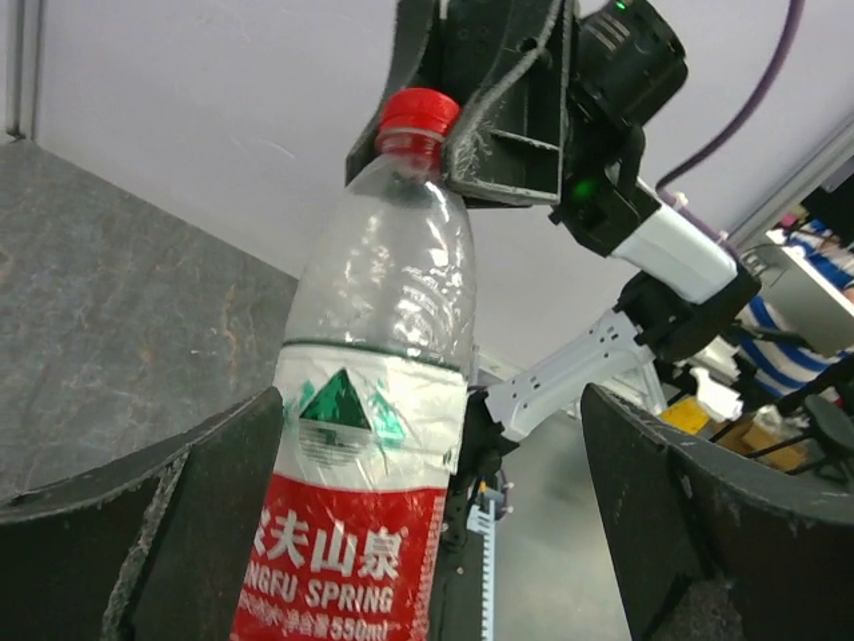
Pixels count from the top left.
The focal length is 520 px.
Could you estimate how far the red cap located at x=416, y=107 is from the camera?
Answer:
about 18.7 cm
How far is the bottle located at x=378, y=353 from me, looking through this camera?
Answer:
about 15.1 cm
Please determine how far apart the bottle located at x=378, y=353 and the red cap located at x=416, y=107 are.
Answer:
about 9.4 cm
